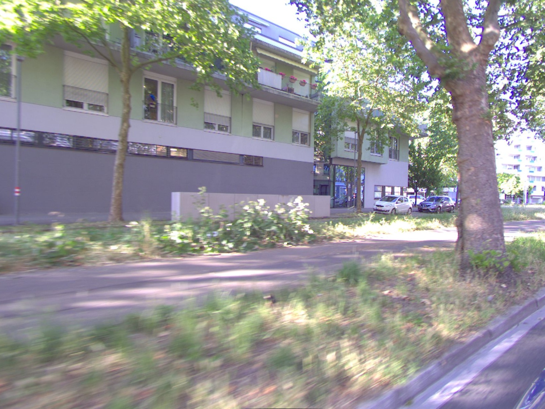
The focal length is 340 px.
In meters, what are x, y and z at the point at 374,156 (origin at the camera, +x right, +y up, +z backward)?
(9.66, 4.36, -31.50)

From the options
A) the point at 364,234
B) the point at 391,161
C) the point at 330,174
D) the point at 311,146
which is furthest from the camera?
the point at 391,161

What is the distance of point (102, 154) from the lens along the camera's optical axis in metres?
18.0

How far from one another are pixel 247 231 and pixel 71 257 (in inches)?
138

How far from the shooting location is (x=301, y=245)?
809 centimetres

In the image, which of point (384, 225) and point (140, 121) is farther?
point (140, 121)

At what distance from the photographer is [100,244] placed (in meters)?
6.32

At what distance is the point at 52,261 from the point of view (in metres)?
5.48

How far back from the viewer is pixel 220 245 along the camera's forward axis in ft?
24.0

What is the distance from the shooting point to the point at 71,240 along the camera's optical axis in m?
5.98

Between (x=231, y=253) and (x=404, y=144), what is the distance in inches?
1348

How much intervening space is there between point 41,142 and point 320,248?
18602 millimetres

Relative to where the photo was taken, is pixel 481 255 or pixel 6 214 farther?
pixel 6 214

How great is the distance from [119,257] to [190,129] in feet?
53.0

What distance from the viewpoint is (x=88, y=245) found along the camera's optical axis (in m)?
6.11

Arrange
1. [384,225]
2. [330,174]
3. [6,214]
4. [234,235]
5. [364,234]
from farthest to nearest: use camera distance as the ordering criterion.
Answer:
[330,174]
[6,214]
[384,225]
[364,234]
[234,235]

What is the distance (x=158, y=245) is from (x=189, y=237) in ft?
2.22

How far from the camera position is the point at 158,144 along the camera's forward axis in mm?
19890

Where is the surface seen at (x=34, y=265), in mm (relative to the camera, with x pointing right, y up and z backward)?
(-3623, -898, -5295)

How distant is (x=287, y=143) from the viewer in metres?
26.0

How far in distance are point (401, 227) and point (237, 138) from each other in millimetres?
14271

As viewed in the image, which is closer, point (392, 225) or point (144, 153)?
point (392, 225)

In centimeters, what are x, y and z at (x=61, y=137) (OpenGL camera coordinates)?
(-1157, 356, -1891)
